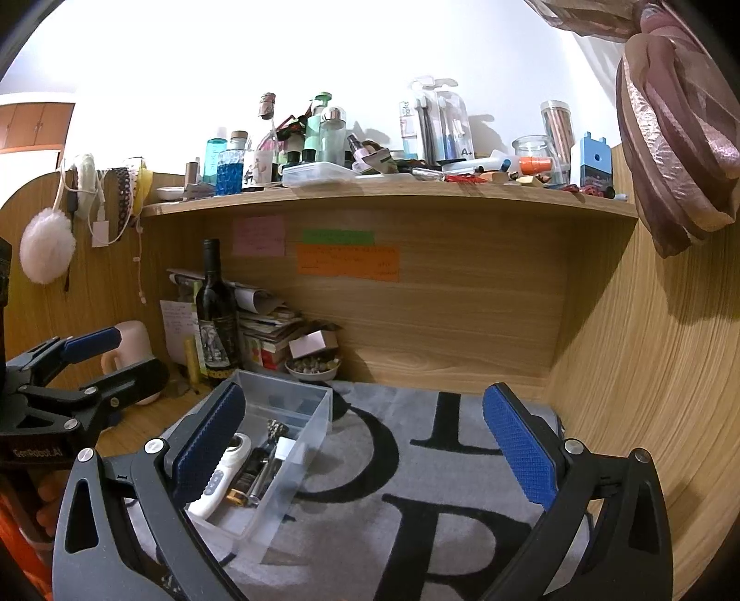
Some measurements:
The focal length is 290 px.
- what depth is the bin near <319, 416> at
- Roughly 361 millimetres from the viewpoint.
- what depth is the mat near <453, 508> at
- Roughly 262 millimetres from the viewpoint.
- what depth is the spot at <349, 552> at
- Roughly 209 millimetres from the viewpoint.
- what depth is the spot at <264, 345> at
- Roughly 513 millimetres from the viewpoint.
